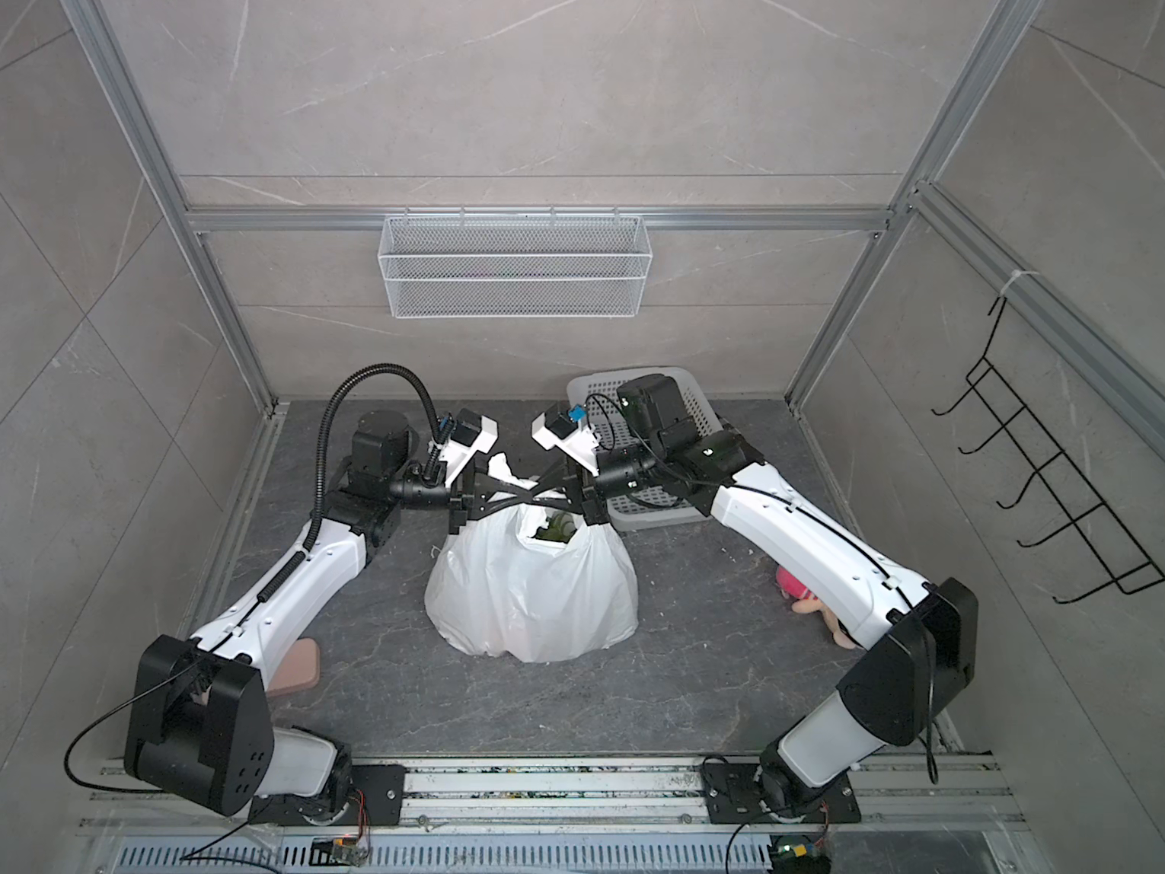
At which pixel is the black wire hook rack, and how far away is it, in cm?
(1131, 567), 59.3 cm
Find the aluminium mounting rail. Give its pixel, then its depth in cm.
(558, 816), 74.3 cm
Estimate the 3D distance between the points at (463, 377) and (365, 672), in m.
0.626
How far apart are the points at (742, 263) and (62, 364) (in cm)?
107.1
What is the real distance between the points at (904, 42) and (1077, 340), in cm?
46.6
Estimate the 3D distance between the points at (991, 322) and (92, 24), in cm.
125.3
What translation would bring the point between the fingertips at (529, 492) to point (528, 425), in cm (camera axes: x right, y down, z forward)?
-0.3, -8.2, -5.5
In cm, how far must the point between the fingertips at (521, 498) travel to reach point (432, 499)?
11.7
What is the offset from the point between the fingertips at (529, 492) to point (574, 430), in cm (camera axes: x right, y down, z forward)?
4.7, -7.6, -7.6
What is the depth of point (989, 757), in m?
0.787
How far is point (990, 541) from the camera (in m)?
0.798
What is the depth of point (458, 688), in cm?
84.8
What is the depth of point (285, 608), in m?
0.485
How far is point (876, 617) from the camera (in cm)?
44.7
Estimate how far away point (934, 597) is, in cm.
44.7
